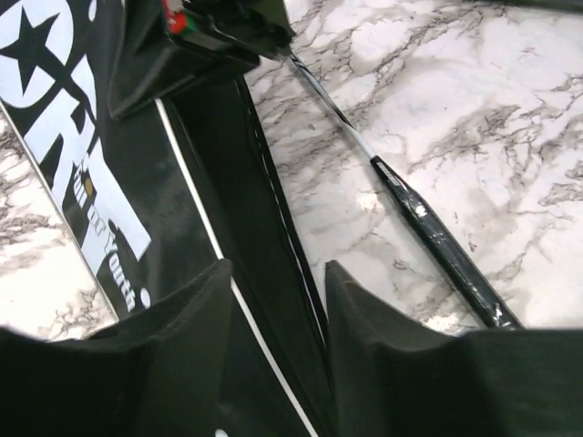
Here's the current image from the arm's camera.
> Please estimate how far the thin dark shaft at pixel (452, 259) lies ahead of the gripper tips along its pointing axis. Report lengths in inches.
3.3
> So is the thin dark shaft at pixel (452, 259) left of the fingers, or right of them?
right
